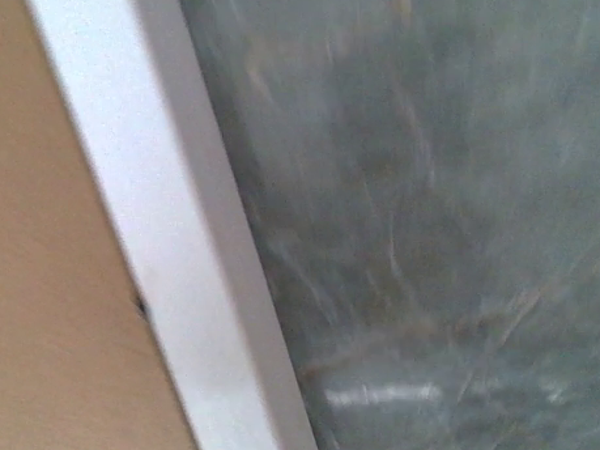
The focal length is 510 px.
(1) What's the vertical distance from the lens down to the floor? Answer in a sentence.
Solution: The camera is at 0.113 m.
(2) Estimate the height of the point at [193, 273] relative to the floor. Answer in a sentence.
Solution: Its height is 0.017 m.
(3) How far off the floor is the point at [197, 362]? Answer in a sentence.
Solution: Its height is 0.017 m.
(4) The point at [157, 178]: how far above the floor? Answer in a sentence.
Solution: Its height is 0.016 m.
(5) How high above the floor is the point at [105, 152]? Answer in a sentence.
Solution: Its height is 0.015 m.
